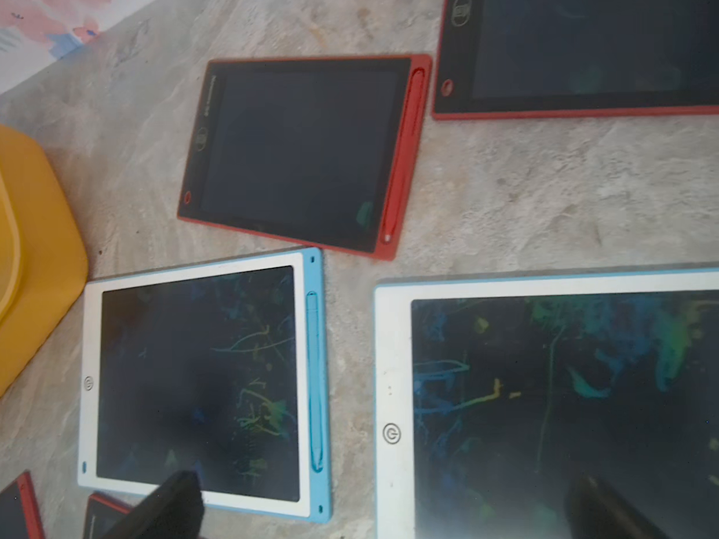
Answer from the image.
Tell me the sideways offset of the tablet at (202, 346) relative to the end effector. Reply in plain English.

Measured sideways from the fingers, the position of the tablet at (202, 346) is 17.1 cm to the left.

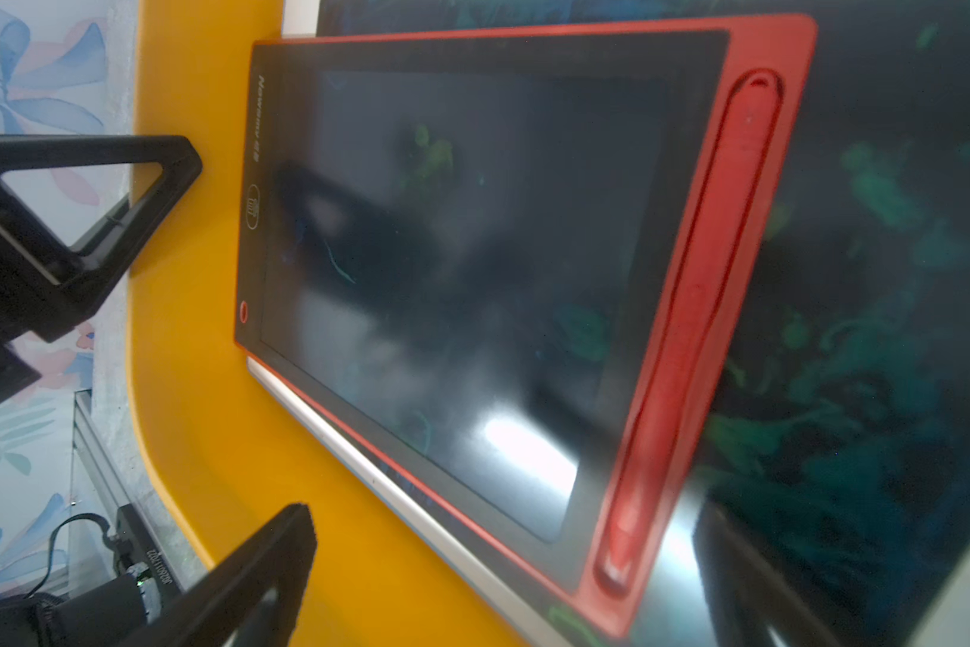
Tell me the sideways offset of the red-framed tablet at (507, 195) relative to the end effector. Reply in plain English.

Measured sideways from the fingers, the position of the red-framed tablet at (507, 195) is 0.2 cm to the left.

